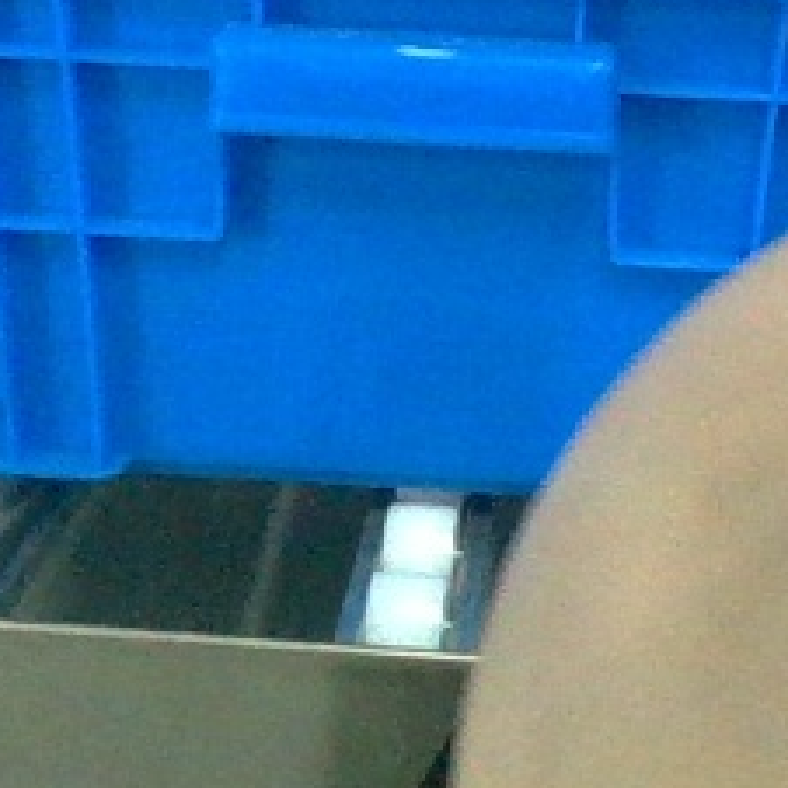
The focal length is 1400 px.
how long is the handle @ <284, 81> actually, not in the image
roughly 10.2 cm

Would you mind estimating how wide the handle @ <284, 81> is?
roughly 2.6 cm

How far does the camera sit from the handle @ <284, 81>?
roughly 35.3 cm

